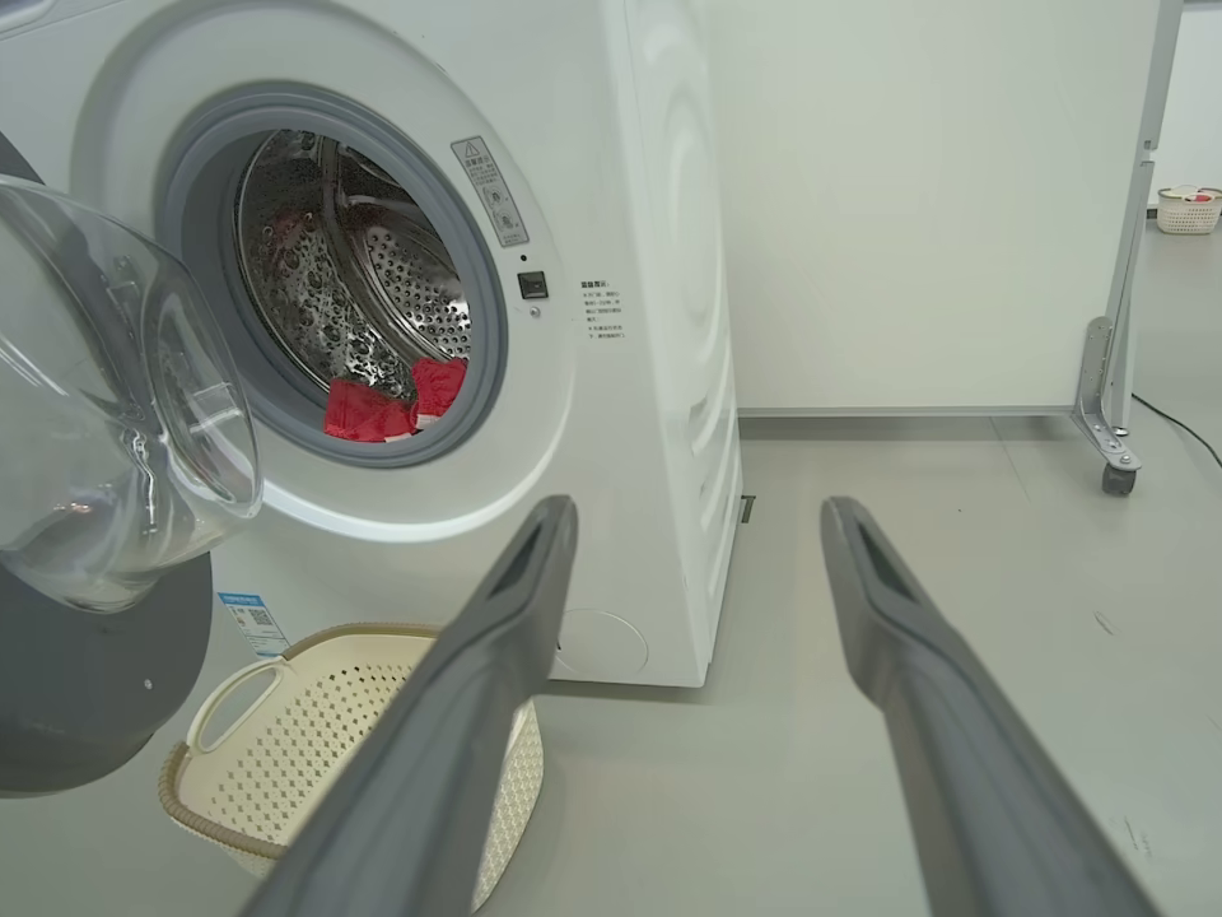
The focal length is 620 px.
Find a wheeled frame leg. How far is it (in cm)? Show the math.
Location: (1118, 479)
Edges: (1086, 338), (1117, 494)
Apparent size = √((1117 − 1086)² + (494 − 338)²) = 159 px
True size ≈ 24.9 cm
Distance = focal length × true size ÷ apparent size = 620 × 24.9 ÷ 159 = 97.1 cm
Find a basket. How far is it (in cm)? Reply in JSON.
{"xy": [247, 781], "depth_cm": 56.2}
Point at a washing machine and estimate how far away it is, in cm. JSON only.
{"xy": [411, 170], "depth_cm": 44.8}
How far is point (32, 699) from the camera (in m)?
0.289
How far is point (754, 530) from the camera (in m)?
0.961
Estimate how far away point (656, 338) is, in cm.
48.4
